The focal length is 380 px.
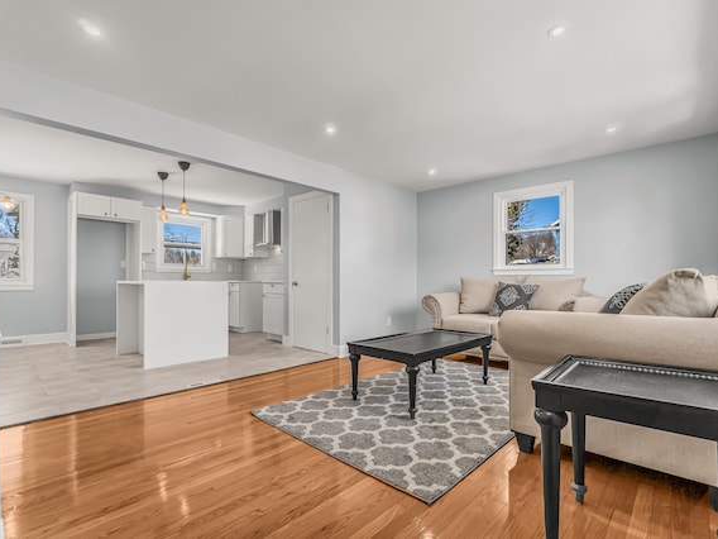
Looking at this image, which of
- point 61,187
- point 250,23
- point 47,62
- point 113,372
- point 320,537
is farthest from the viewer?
point 61,187

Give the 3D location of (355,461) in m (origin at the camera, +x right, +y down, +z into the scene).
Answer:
(-0.01, 1.01, 2.00)

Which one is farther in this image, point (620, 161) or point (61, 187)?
point (61, 187)

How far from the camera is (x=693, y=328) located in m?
1.40

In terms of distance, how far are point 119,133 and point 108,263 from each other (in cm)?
422

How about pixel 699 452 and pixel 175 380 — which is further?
pixel 175 380

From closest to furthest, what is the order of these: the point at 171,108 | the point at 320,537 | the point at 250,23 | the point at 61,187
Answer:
the point at 320,537 < the point at 250,23 < the point at 171,108 < the point at 61,187

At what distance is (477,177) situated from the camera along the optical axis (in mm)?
5208

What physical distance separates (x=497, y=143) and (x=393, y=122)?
47.9 inches

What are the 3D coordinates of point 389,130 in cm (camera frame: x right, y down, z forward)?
(30, -132, 363)

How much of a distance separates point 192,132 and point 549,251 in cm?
419

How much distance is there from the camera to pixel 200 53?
2.42 metres

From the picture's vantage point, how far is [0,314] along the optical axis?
5.49 metres

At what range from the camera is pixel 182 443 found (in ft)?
7.47

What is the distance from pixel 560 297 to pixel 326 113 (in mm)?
3112

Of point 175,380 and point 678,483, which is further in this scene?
point 175,380

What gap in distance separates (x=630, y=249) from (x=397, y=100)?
3.05m

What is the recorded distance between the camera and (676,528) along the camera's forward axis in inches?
55.6

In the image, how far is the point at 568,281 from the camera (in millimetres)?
4211

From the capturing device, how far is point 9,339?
5.48 metres

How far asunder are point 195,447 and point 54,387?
2080 mm

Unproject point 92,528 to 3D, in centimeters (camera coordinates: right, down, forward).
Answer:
(-103, 100, 151)

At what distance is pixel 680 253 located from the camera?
12.3ft
